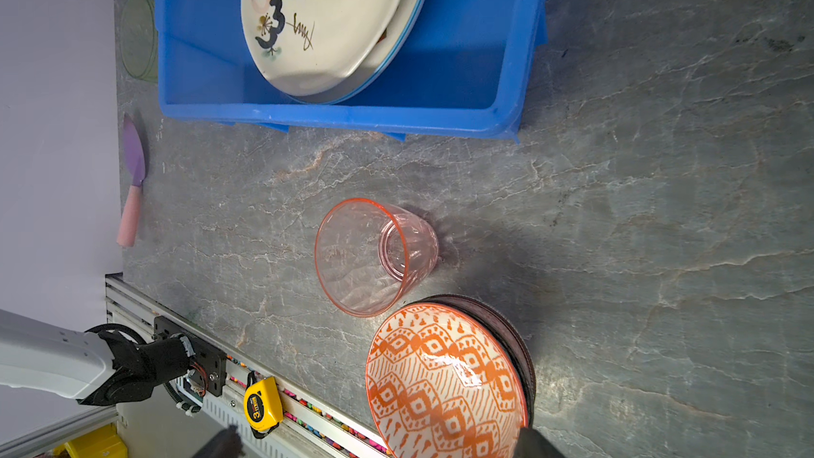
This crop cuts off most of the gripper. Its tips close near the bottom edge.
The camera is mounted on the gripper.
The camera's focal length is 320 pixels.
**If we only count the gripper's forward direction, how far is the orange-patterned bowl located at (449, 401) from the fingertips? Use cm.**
That'd be 12.5 cm.

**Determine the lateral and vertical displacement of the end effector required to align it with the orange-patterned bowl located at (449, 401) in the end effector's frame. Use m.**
You'd move 0.061 m to the right and 0.123 m down.

